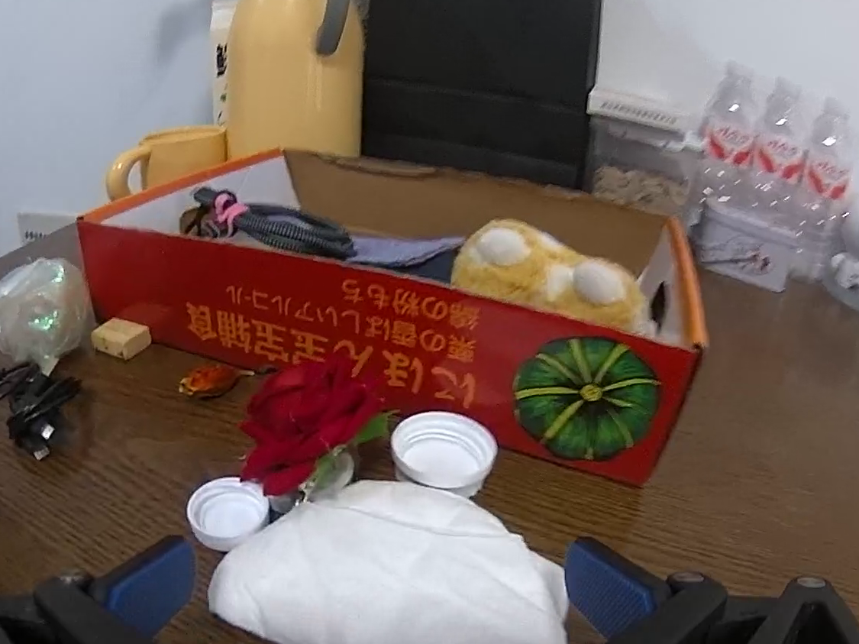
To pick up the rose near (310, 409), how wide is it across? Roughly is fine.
approximately 49mm
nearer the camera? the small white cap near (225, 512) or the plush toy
the small white cap
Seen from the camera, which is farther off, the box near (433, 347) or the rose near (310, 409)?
the box
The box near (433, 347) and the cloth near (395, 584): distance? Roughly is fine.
approximately 101mm
